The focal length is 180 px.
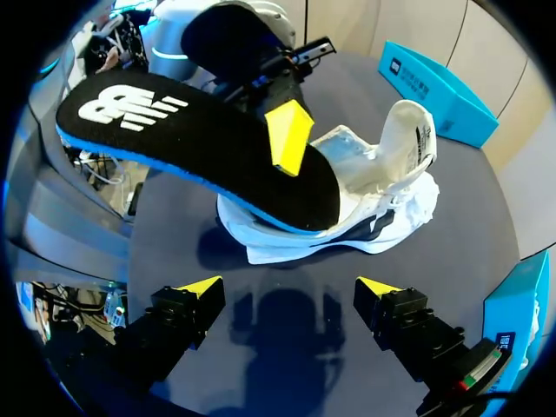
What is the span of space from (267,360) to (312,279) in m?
0.120

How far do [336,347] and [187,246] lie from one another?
23.7 centimetres

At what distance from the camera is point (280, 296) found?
20.1 cm

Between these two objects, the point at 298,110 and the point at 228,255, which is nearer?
the point at 298,110

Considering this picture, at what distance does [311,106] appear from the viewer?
0.338m

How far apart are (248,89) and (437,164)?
38.5 centimetres

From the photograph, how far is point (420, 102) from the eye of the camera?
32.2 cm

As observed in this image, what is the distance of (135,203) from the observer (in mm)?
701

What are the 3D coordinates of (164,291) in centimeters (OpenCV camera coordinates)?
(-6.0, 3.7, 6.7)

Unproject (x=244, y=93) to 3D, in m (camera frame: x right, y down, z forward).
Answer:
(-0.039, -0.103, 0.128)

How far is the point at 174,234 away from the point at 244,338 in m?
0.174

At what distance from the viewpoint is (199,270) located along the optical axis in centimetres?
21.1

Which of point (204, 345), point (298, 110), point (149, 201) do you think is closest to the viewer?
point (298, 110)

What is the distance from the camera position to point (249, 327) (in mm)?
185

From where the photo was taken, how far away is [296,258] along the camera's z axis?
0.701 ft

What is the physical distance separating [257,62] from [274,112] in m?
0.069

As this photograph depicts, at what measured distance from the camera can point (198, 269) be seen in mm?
212

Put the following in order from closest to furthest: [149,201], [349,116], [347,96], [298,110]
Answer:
[298,110] < [149,201] < [349,116] < [347,96]

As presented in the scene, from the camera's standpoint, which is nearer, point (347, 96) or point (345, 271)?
point (345, 271)

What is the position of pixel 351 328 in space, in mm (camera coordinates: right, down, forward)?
(75, 141, 183)

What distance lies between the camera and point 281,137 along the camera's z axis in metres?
0.092

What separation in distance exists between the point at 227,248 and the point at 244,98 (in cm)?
17.6

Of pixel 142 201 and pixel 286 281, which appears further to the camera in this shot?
pixel 142 201
